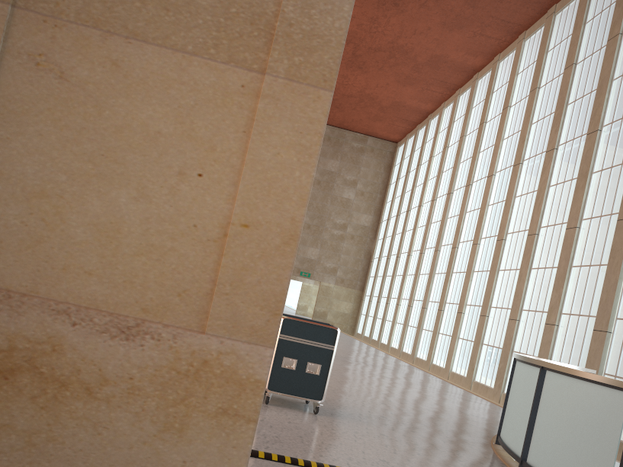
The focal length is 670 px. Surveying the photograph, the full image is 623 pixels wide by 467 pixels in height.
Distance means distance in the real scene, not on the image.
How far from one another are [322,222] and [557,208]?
35276mm

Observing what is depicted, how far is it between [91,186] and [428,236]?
39.0 metres

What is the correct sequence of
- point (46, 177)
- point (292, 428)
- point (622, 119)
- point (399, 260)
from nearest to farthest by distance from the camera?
point (46, 177)
point (292, 428)
point (622, 119)
point (399, 260)

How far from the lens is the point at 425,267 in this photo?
42.0 meters

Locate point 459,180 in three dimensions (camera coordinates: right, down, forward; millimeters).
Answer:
(8606, -3042, 39394)

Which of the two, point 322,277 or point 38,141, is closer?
point 38,141

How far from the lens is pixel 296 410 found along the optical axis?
11329mm

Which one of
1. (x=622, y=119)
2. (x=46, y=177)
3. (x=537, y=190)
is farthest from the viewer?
(x=537, y=190)

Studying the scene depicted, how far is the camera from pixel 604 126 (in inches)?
929

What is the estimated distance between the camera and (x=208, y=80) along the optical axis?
17.5 ft

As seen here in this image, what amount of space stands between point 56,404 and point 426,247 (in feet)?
128

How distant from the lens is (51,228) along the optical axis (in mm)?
5123

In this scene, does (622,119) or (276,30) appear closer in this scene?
(276,30)

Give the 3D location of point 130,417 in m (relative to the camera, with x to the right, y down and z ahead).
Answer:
(-1.37, 1.39, 5.05)

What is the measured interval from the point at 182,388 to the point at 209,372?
0.76ft

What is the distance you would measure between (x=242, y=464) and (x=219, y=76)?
9.86ft

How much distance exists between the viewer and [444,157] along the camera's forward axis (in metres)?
43.7

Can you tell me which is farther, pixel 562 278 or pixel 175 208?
pixel 562 278

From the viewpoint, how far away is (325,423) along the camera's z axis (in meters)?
10.7

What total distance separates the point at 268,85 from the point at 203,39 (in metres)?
0.61

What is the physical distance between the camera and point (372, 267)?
59.1m

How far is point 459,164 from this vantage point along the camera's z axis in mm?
40227

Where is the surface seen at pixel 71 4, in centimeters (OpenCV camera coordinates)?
(-180, -171, 526)
